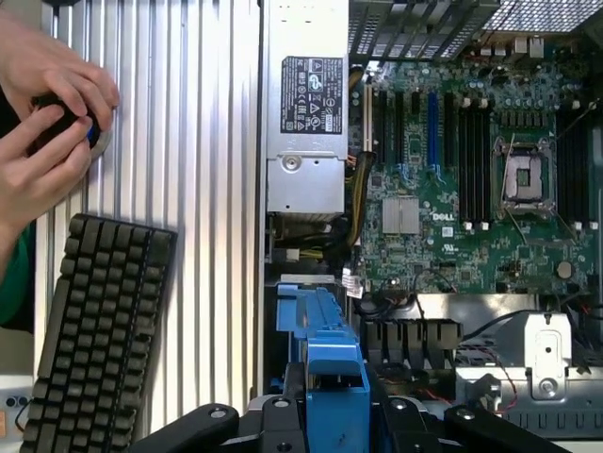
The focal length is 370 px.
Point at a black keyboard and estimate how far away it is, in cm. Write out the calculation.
Position in the image: (109, 290)
Endpoints: (47, 331), (148, 353)
Size in the image = sqrt((148 - 47)^2 + (353 - 331)^2) = 103 px
Actual size: about 11.6 cm
Distance from the camera = focal length * actual size / size in the image = 370 * 11.6 / 103 = 41.7 cm
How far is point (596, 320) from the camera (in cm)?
43.9
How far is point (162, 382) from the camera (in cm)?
45.5
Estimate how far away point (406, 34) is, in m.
0.400
